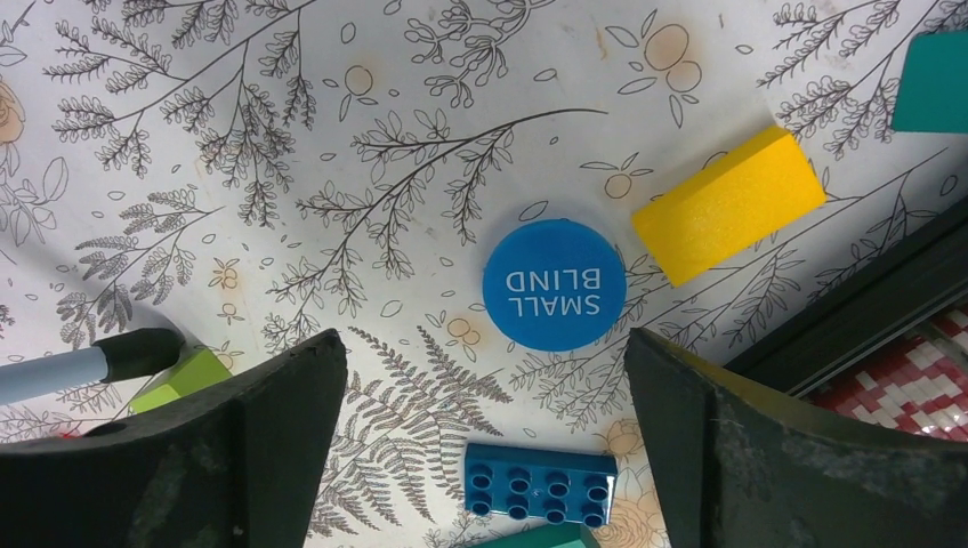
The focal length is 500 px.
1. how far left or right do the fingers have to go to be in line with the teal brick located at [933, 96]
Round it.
12 centimeters right
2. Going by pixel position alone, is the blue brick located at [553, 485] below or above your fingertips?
below
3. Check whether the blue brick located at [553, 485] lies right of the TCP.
yes
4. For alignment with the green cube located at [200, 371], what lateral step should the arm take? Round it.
12 centimeters left
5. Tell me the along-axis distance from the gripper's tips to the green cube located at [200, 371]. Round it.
approx. 2 centimeters
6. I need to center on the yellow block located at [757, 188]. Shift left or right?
right
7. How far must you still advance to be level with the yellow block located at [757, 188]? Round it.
approx. 3 centimeters
